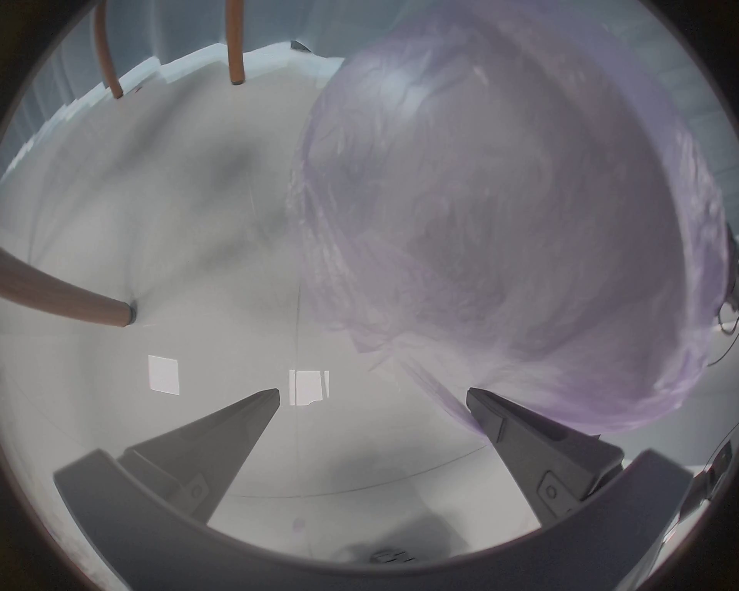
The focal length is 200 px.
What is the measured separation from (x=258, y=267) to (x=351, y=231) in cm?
11.9

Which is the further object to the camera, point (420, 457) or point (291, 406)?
point (420, 457)

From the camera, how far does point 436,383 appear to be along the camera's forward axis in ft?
0.85

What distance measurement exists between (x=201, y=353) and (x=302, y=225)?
0.599ft

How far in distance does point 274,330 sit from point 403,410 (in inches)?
7.38

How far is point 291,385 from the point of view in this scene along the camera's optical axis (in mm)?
197

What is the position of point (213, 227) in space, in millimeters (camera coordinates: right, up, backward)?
(-179, 79, -186)

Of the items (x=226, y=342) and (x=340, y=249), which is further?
(x=340, y=249)

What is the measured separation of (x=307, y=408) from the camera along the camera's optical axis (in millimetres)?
199

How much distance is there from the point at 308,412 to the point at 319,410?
0.041ft

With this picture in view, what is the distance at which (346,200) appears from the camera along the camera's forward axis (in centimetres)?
24.5

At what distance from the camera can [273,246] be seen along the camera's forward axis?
0.684 ft

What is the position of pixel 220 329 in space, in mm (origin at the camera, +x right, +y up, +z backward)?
(-157, -35, -180)

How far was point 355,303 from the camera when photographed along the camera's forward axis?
234 mm

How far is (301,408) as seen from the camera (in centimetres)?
19.7

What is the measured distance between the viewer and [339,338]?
0.730 ft

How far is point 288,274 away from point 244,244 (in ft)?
0.20

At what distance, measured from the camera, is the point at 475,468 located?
0.27 m

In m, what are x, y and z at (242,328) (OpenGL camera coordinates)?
(-0.134, -0.035, -0.188)

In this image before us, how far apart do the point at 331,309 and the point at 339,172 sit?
0.606 feet

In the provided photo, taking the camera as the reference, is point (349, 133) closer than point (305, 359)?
No
